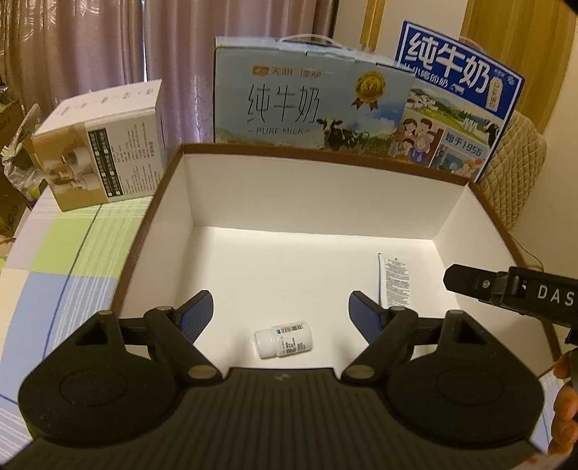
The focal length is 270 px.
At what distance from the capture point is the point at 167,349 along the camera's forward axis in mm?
69

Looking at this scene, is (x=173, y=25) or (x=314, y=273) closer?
(x=314, y=273)

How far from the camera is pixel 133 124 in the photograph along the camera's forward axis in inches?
10.44

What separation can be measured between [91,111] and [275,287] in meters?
0.319

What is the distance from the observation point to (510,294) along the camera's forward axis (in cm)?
9.5

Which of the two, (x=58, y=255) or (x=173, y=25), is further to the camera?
(x=173, y=25)

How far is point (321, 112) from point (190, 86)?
101.6 cm

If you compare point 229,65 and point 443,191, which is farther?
point 443,191

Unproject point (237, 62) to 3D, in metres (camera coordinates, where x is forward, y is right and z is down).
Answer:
(0.255, -0.051, -0.186)

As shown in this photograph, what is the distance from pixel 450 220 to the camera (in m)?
0.320

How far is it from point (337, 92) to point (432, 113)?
0.642ft

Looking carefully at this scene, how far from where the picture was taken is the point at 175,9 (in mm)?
772

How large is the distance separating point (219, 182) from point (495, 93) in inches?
17.64

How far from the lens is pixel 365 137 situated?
0.375 metres

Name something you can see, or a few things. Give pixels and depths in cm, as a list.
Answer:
- flat white tube (396,280): 29.3 cm
- checked tablecloth (65,253): 26.3 cm
- small white pill bottle (284,339): 21.8 cm
- brown-rimmed box (318,154): 26.0 cm

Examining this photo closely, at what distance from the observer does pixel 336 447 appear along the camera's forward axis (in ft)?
0.124

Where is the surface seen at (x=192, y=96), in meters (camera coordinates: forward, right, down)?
(1.105, -0.428, -0.627)

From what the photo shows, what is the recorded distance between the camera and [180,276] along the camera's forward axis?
0.263 metres
